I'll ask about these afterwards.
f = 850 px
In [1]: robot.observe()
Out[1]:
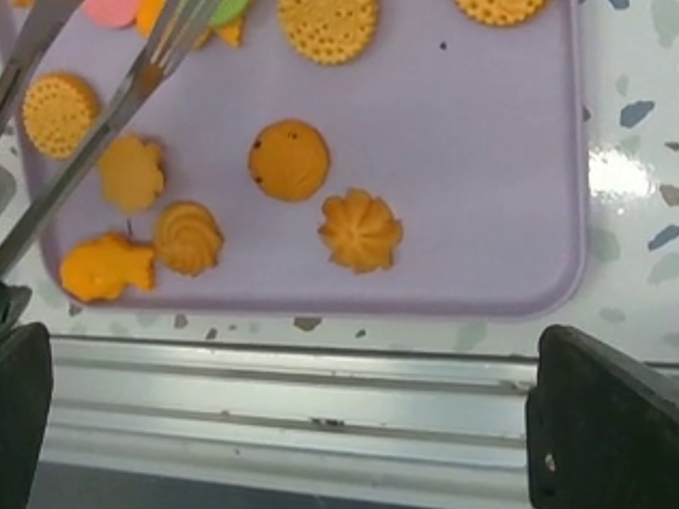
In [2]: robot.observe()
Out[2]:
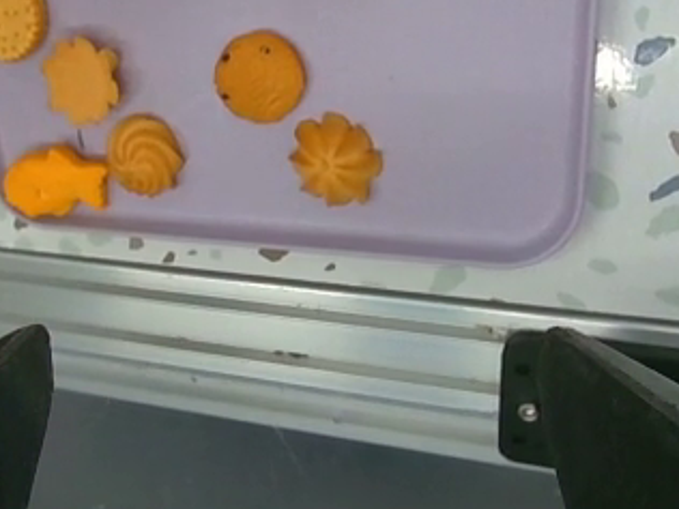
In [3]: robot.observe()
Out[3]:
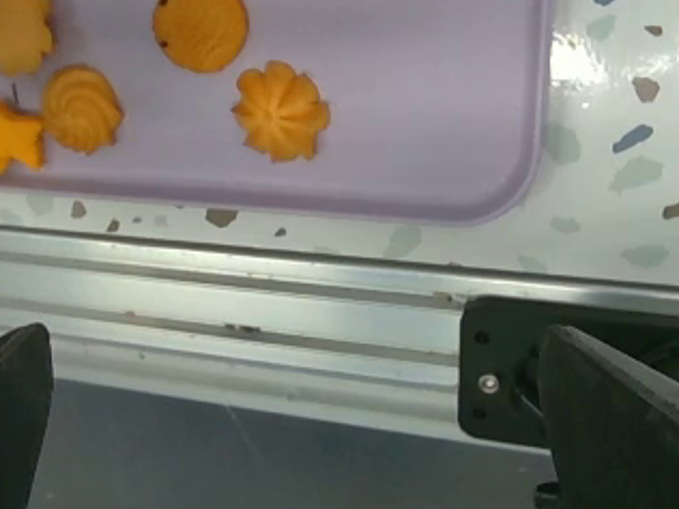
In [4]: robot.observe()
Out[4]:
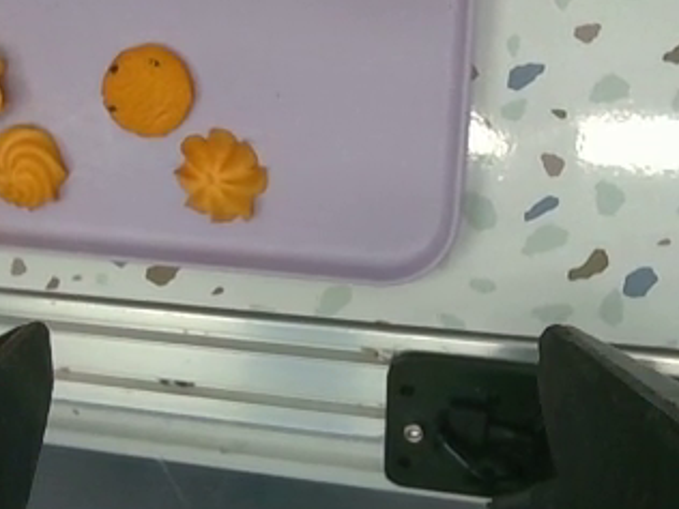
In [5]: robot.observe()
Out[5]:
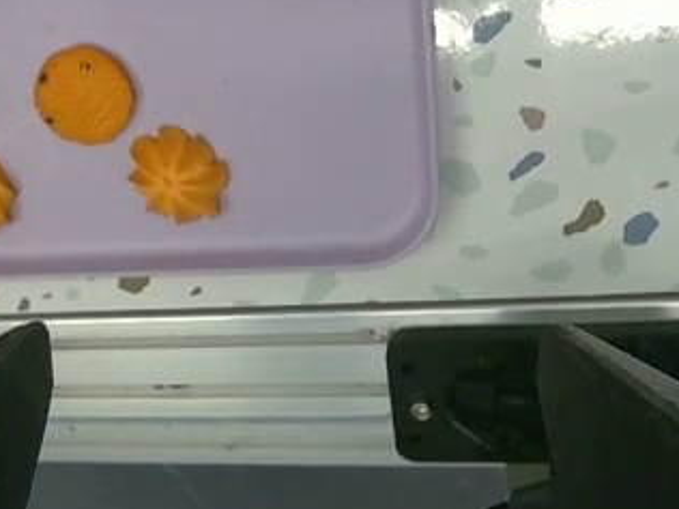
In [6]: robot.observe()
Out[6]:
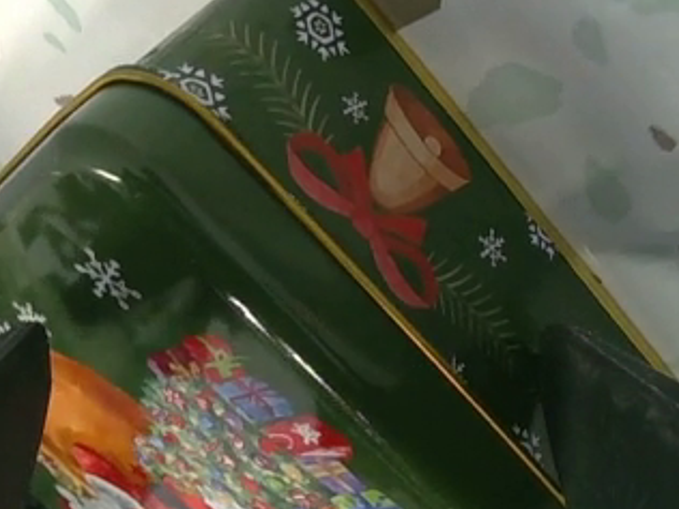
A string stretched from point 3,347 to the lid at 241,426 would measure 4.2 centimetres.
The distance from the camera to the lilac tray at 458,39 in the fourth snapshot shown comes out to 34.8 centimetres.
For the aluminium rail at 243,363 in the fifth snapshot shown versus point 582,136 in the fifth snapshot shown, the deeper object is the aluminium rail at 243,363 in the fifth snapshot shown.
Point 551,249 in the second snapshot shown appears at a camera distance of 36.6 centimetres.
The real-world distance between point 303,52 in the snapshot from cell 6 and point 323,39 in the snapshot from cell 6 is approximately 0.5 centimetres.
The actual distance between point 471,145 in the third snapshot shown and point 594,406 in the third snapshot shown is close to 23.4 centimetres.
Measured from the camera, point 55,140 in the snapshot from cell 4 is 39.8 centimetres away.
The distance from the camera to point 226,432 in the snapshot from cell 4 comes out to 43.7 centimetres.
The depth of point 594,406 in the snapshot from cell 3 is 12.3 centimetres.
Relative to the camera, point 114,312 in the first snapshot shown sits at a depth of 49.1 centimetres.
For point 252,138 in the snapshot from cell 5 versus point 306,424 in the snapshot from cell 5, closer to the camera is point 252,138 in the snapshot from cell 5.
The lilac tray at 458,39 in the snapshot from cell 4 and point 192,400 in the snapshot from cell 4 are 22.3 centimetres apart.
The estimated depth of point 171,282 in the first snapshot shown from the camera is 47.7 centimetres.
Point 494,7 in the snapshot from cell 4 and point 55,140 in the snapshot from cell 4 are 21.2 centimetres apart.
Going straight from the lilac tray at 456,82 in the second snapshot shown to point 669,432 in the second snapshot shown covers 27.4 centimetres.
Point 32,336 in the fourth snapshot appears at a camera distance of 13.9 centimetres.
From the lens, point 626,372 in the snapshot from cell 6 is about 11.7 centimetres away.
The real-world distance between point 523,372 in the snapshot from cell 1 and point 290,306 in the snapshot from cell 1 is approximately 12.5 centimetres.
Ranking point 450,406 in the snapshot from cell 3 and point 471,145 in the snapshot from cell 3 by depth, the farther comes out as point 450,406 in the snapshot from cell 3.
